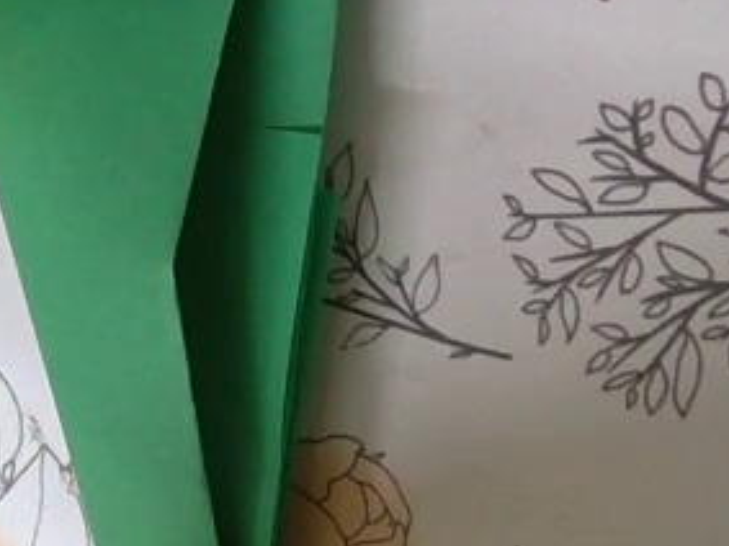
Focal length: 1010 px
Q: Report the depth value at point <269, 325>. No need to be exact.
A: 88mm.
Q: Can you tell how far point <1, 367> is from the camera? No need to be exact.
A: 111mm.
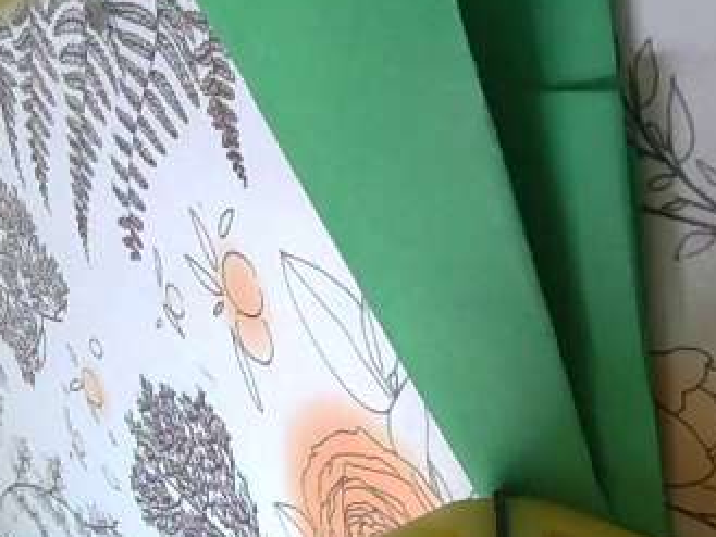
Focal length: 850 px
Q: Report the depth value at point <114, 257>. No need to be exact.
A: 166mm.
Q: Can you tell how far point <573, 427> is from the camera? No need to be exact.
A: 78mm.
